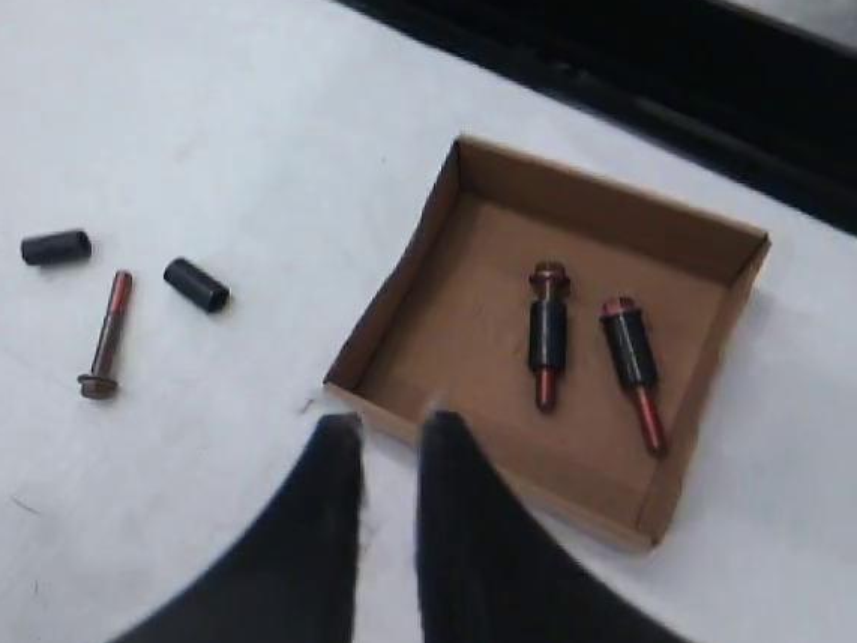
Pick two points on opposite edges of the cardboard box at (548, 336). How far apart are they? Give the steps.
Physical span ~ 15.2 cm
Edge pixels: (387, 278), (709, 394)
Apparent span = sqrt((709 - 387)**2 + (394 - 278)**2) = 342 px
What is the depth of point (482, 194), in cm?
39.7
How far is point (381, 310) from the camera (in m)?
0.364
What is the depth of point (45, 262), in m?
0.417
